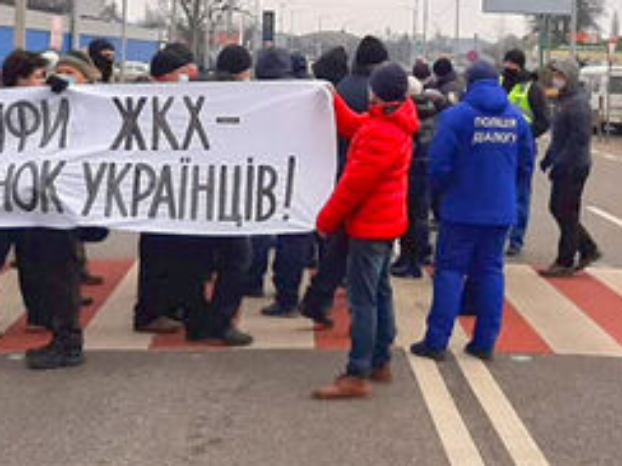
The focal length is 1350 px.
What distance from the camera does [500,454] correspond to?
20.9 ft

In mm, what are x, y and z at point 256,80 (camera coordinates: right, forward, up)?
(-389, 9675, 1099)

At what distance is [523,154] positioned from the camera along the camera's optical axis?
10797mm

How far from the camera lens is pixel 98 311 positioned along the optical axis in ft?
33.2

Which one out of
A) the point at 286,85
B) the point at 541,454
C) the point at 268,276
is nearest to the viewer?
the point at 541,454

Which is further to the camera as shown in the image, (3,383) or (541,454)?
(3,383)

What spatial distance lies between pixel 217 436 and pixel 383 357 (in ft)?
4.60

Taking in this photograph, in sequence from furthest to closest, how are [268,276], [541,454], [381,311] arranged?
[268,276], [381,311], [541,454]

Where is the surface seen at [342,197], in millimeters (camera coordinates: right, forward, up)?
(176, 7323, 195)

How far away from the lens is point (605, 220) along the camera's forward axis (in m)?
17.8

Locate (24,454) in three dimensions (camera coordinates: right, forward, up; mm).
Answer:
(-1311, 6386, -1012)

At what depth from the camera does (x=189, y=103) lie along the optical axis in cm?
911

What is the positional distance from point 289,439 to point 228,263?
255 centimetres

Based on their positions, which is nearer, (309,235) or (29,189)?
(29,189)

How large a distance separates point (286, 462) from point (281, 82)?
3.41 metres

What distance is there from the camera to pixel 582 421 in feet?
23.0

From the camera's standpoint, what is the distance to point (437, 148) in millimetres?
7950

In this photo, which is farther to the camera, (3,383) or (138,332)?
(138,332)

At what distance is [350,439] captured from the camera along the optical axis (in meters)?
6.61

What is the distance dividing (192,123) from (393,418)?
9.68 feet

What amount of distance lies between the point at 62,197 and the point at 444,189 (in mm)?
2434

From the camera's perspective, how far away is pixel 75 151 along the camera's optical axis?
29.3 ft

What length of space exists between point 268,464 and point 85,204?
301 cm
